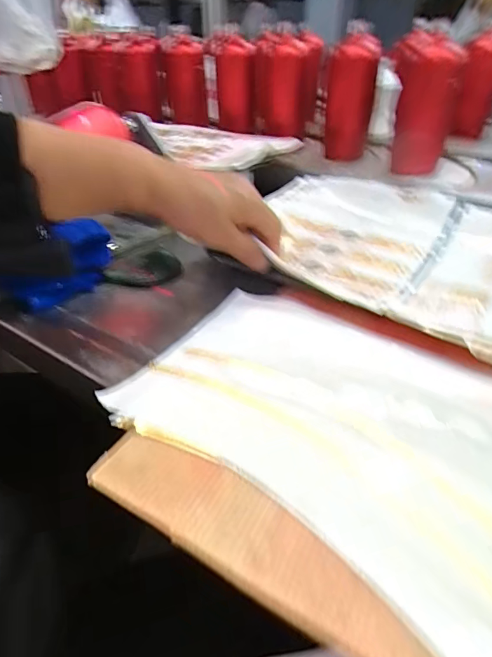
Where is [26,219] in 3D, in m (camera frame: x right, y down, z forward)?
(-0.154, -0.077, 0.285)

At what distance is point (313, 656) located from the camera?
295 mm

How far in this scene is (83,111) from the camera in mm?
407

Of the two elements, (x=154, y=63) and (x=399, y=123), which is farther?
(x=154, y=63)

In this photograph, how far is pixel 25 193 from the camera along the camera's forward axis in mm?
265

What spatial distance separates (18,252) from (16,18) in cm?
59.1

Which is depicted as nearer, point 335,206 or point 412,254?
point 412,254

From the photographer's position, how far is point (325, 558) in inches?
6.96

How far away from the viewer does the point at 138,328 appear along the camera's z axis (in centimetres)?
36.6

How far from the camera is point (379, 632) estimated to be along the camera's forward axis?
0.153m

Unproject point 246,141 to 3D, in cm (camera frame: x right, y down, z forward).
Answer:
(0.1, -28.8, 62.9)

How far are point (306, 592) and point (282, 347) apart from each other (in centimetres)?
17.6

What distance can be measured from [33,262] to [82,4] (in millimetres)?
1841

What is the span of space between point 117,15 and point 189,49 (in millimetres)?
1239

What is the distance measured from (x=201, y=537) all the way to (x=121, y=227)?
0.390 metres

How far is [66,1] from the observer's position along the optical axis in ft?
5.288

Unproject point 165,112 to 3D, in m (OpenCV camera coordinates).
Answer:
(-0.186, -0.500, 0.941)

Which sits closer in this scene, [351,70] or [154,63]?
[351,70]

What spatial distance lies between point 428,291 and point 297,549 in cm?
28.4

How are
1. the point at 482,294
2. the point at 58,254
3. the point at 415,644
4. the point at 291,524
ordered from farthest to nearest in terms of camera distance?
the point at 482,294 > the point at 58,254 > the point at 291,524 > the point at 415,644

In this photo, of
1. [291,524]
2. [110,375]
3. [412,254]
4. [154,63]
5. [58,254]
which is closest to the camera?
[291,524]

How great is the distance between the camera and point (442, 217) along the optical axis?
0.500 metres

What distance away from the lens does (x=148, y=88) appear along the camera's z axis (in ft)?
3.094
